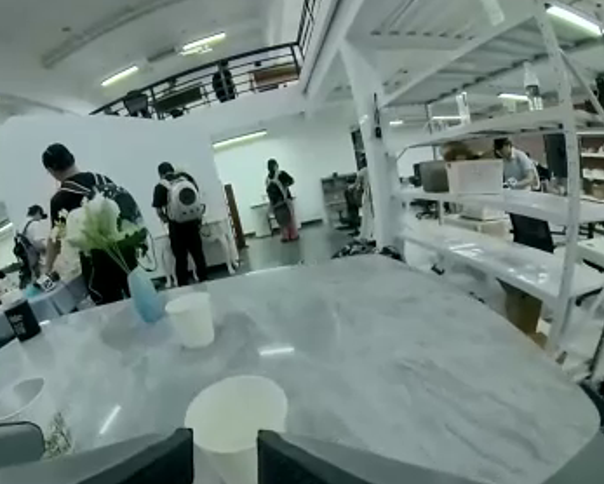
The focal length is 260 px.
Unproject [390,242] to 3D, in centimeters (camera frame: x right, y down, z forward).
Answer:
(96.5, -0.8, 298.1)

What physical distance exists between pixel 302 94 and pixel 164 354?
5.472 meters

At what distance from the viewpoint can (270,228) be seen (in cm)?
558.2

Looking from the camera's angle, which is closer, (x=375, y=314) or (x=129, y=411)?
(x=129, y=411)

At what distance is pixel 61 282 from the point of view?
1187 mm

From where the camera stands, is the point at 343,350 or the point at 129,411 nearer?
the point at 129,411

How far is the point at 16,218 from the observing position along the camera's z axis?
278.6cm

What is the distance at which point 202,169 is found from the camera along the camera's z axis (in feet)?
11.707

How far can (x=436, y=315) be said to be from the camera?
0.388m

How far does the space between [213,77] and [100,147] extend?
269.7cm

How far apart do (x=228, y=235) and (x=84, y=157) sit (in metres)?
2.506

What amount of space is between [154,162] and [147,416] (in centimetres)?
388.6

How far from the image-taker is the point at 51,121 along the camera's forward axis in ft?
9.340

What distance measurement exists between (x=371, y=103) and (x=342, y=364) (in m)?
2.987

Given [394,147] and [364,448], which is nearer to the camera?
[364,448]

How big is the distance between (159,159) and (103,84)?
11.556 feet

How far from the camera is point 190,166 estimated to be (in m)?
3.508

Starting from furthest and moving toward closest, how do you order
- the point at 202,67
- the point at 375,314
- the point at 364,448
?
the point at 202,67, the point at 375,314, the point at 364,448

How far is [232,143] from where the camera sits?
210.41 inches

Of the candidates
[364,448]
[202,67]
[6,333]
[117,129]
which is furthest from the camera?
[202,67]

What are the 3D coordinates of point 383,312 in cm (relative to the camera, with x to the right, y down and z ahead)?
(13.3, 10.6, 41.8)

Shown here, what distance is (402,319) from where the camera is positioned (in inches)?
15.37

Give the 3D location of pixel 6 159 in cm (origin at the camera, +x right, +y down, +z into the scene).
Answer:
(-464.3, -178.2, 265.7)
